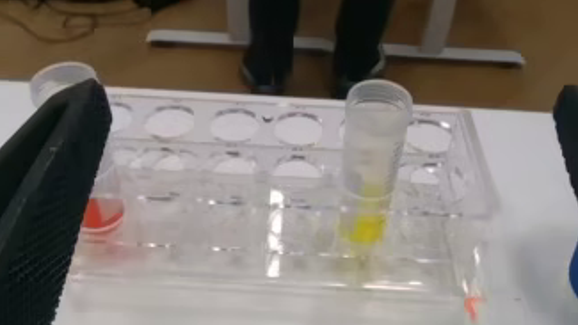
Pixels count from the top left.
Prompt: Guess how far the point at (402, 57) is from the lens. Measure in meters.
Response: 1.80 metres

Prompt: Can you tell me which is farther away, the point at (546, 167) or the point at (104, 71)?
Response: The point at (104, 71)

Prompt: Range to the point at (72, 59), in meters?
Response: 1.74 metres

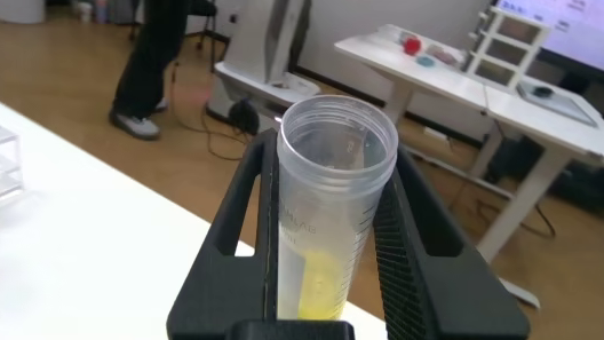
Prompt: Guess how far the point at (588, 159) is from the lens. Measure in meters.
Response: 1.27 metres

Prompt: Can you tell me which is farther away, the point at (583, 6) or the point at (190, 173)?
Response: The point at (583, 6)

Prompt: Range to the point at (356, 77), in meters?
Response: 3.17 metres

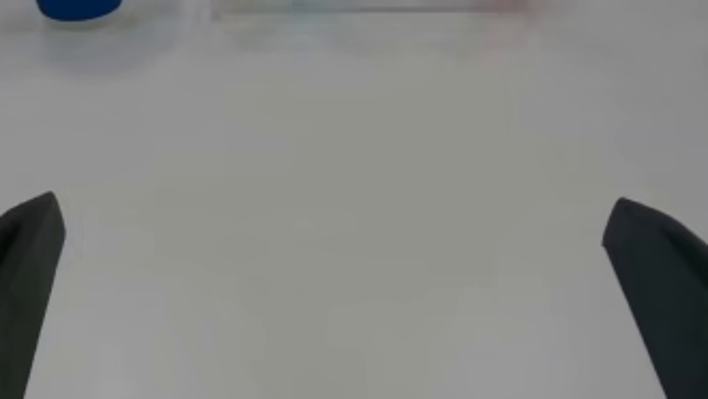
Prompt: Guess how far the point at (458, 217) is from the lens. Measure in meters.
Response: 0.35 metres

Prompt: Can you tell me which is farther away, the point at (213, 18) or the point at (241, 136)?
Response: The point at (213, 18)

Prompt: Range to the point at (202, 43), in meters?
Response: 0.47 metres

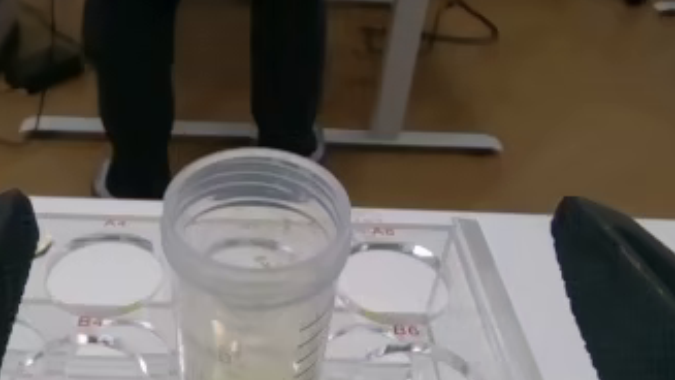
Prompt: Guess how far the point at (316, 207) is from the lens. Measure in meters.
Response: 0.11 metres

Prompt: Can you tell me which is farther away, the point at (556, 135) or the point at (599, 44)?
Response: The point at (599, 44)

Prompt: Range to the point at (527, 240), in meters?
Response: 0.31 metres

